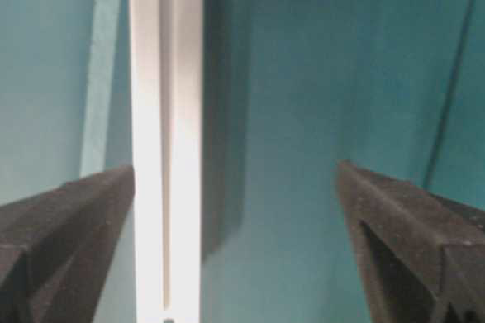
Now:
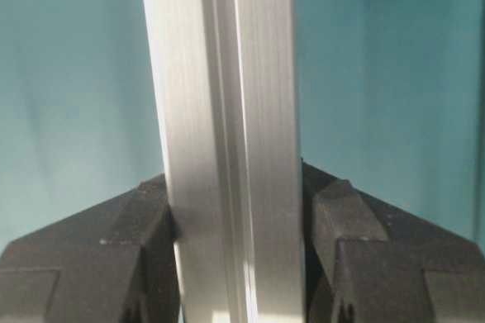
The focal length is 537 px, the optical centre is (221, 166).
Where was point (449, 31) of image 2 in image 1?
[388, 160]
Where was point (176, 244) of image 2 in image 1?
moved
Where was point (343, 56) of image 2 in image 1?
[258, 158]
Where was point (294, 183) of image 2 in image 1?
moved
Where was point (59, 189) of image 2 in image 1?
out of view
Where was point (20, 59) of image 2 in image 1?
out of view
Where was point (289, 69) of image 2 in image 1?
moved
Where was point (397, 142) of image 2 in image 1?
[299, 275]
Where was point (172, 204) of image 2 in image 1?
moved
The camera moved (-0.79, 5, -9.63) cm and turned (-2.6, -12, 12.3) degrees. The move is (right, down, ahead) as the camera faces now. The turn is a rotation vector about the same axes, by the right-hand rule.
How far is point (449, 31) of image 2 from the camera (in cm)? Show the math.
In image 1: (388, 160)
Lens distortion: small
With the camera's turn undone = (388, 160) rotated by (2.6, 12, -12.3) degrees = (513, 82)
Disparity in x = 513 - 449 = 64 px
Pixels from centre = 513 - 221 = 292 px
Depth = (focal length × move right - pixels from centre × move ahead) / disparity = (537 × (-0.79) - 292 × (-9.63)) / 64 = (-424.23 - (-2811.96)) / 64 = 2387.73 / 64 = 37.3 cm
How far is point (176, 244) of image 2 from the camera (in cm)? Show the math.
In image 1: it moved, so can't triangulate
Depth by eye ≈ 12.1 cm
